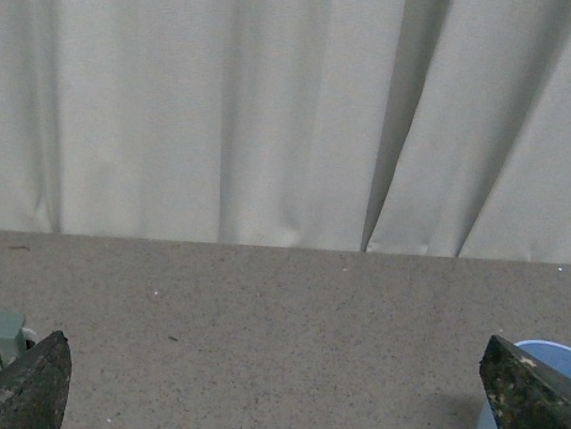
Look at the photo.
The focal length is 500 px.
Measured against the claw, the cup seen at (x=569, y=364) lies right.
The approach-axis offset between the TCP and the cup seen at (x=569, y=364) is 193 millimetres.
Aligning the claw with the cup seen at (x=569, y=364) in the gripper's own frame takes 241 millimetres to the right and 178 millimetres down.
